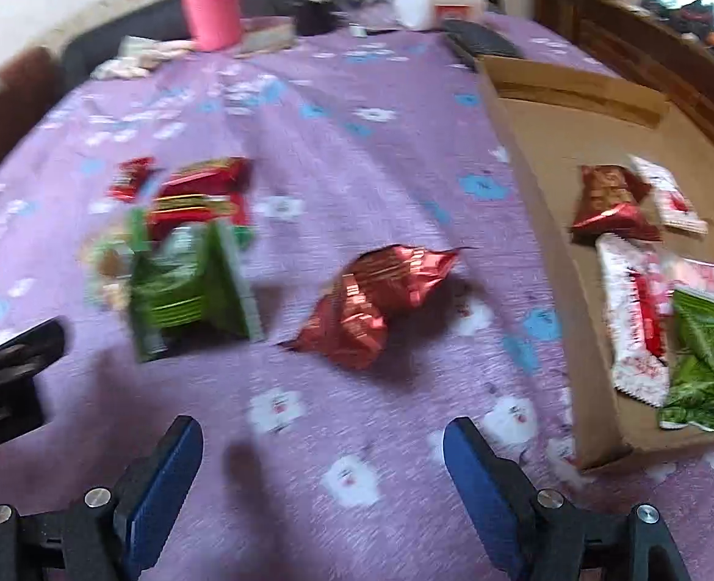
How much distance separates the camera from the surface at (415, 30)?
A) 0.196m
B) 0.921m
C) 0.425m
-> C
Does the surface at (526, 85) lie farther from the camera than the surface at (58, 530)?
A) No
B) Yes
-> B
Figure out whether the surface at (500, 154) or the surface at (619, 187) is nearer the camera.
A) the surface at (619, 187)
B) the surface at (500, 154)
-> A
